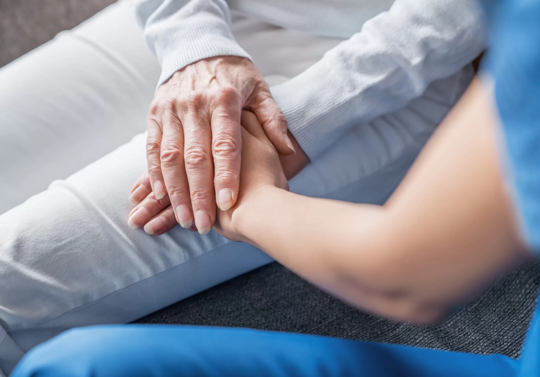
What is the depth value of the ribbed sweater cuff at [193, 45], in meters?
0.574 m

